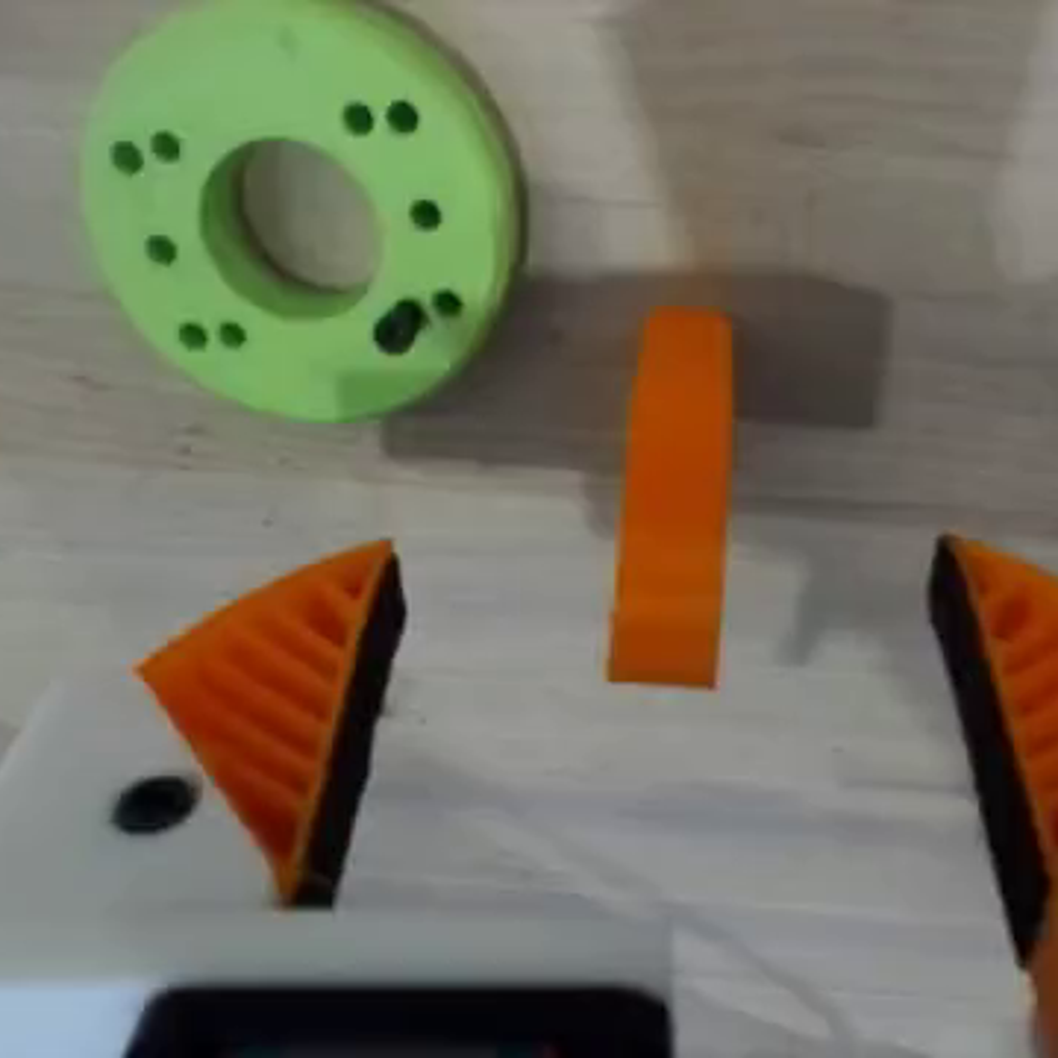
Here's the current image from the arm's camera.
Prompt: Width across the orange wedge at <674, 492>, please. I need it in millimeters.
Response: 20 millimeters

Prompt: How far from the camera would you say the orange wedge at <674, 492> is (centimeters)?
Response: 19.5 centimeters

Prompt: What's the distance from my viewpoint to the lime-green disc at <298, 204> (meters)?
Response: 0.239 meters

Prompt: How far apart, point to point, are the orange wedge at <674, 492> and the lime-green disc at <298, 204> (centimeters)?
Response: 11.4 centimeters

